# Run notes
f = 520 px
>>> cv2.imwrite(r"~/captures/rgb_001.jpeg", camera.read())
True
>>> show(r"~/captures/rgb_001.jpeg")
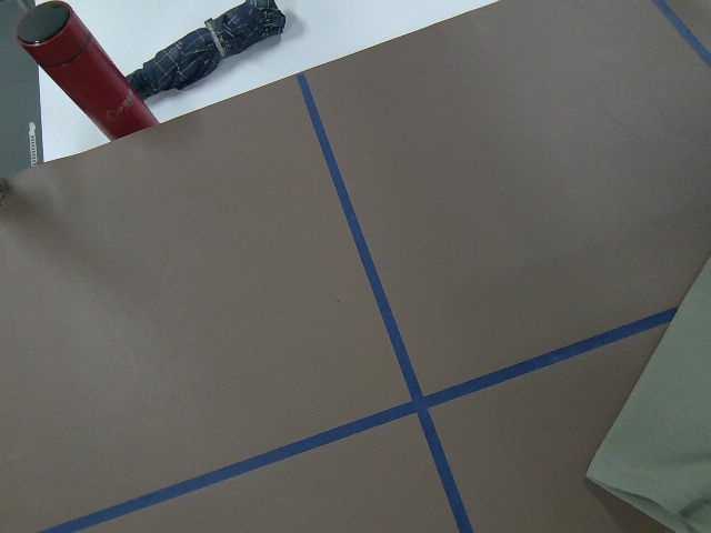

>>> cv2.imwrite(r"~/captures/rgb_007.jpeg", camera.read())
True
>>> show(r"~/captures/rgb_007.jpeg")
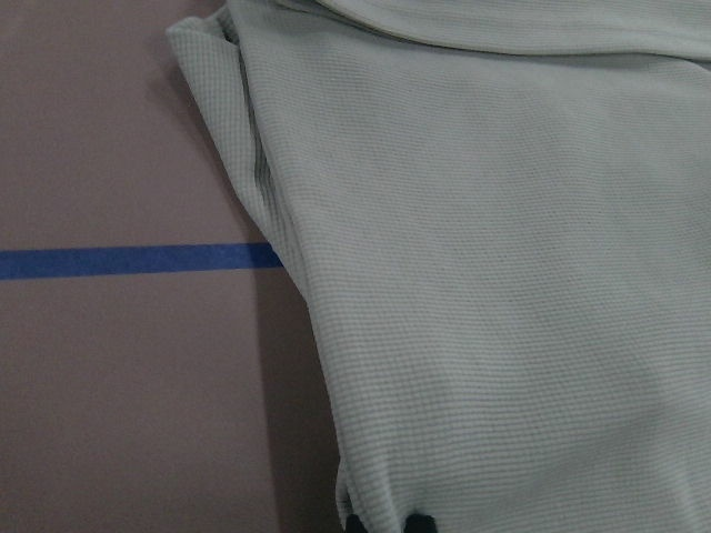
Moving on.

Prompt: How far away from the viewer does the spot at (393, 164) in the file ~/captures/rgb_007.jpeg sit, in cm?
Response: It's about 20.9 cm away.

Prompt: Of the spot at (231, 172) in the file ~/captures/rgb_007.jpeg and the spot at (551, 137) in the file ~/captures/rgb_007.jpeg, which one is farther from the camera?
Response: That's the spot at (551, 137) in the file ~/captures/rgb_007.jpeg.

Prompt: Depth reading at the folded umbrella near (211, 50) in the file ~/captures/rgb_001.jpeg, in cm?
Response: I'd say 73.7 cm.

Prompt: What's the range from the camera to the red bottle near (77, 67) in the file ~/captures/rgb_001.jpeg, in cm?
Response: Roughly 54.2 cm.

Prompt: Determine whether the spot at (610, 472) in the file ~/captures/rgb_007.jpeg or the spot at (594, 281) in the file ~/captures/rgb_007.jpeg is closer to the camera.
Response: That would be the spot at (610, 472) in the file ~/captures/rgb_007.jpeg.

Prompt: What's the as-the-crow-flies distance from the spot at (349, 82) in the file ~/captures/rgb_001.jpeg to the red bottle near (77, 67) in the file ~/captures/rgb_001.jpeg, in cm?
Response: Estimated: 28.9 cm.

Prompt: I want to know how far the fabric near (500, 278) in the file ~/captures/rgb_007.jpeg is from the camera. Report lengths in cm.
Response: Its depth is about 19.5 cm.

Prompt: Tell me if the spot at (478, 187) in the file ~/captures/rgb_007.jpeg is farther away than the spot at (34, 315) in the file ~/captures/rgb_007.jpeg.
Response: Yes.

